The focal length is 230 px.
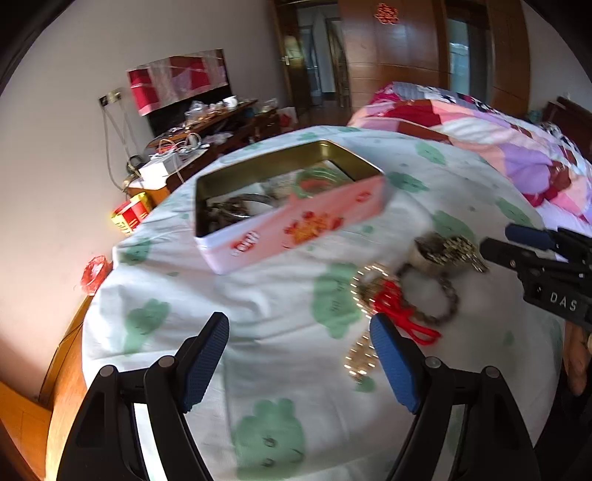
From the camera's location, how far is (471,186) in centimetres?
24.8

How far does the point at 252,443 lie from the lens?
99mm

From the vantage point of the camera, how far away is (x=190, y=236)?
257 mm

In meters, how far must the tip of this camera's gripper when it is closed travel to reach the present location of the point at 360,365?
0.056

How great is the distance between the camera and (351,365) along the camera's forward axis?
135 mm

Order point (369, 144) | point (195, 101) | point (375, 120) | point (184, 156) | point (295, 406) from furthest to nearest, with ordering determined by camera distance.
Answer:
point (195, 101)
point (184, 156)
point (375, 120)
point (369, 144)
point (295, 406)

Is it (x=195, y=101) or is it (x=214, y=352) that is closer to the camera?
(x=214, y=352)

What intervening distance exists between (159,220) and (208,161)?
3.712 ft

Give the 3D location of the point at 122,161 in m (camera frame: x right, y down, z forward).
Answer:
(-1.114, -0.589, 1.027)

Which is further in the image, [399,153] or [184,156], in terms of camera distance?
[184,156]

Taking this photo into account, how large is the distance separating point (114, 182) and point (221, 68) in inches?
49.87

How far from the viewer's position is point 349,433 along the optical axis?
0.326 ft

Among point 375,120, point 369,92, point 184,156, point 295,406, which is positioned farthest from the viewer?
point 369,92

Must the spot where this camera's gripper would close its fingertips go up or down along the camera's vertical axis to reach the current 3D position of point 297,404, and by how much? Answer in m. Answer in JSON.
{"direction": "down", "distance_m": 0.057}

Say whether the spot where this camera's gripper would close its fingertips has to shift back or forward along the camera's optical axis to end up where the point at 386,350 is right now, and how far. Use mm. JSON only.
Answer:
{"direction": "back", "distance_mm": 44}

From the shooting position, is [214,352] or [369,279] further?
[369,279]

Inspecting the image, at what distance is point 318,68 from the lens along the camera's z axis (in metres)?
3.498

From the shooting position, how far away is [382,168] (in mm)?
309

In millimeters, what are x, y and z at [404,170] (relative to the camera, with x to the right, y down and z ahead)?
(159, -127, 298)

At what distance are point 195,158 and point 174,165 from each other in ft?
0.476

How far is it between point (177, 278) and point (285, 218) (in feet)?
0.402

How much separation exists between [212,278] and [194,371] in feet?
0.481

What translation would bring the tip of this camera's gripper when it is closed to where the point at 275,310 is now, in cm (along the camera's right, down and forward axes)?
(-1.8, 0.9, 4.5)

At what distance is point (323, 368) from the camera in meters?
0.137

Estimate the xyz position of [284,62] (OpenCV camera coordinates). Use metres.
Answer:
(-0.191, -2.616, 2.264)

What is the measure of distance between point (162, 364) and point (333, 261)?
162 mm

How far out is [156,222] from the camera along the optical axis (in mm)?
284
